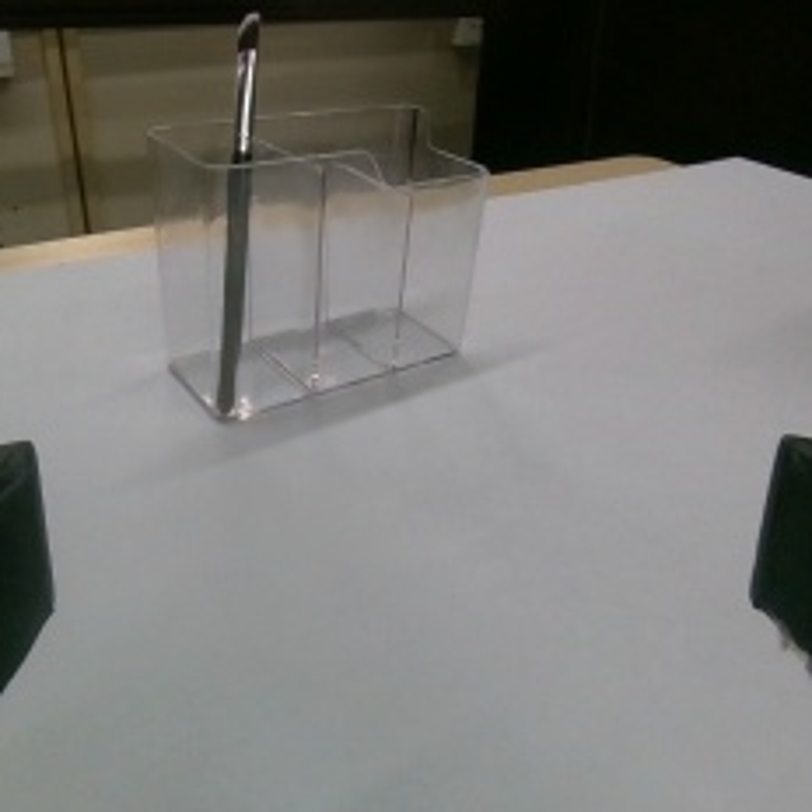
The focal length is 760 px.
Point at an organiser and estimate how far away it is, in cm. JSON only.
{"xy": [365, 201], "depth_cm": 28.0}
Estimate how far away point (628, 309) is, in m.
0.40
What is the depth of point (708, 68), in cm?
123.1
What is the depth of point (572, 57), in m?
1.42
